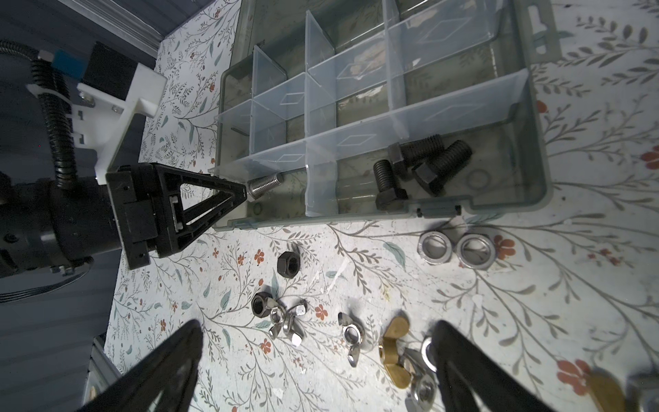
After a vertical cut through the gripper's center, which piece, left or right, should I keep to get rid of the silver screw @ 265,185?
right
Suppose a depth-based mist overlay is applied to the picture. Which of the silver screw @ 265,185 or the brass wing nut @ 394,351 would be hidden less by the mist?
the brass wing nut
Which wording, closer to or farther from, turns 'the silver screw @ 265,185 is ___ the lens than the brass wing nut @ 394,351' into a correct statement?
farther from
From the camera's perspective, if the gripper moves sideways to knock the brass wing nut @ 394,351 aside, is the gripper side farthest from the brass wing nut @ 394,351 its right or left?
left
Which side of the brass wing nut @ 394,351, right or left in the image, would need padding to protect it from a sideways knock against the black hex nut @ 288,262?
left
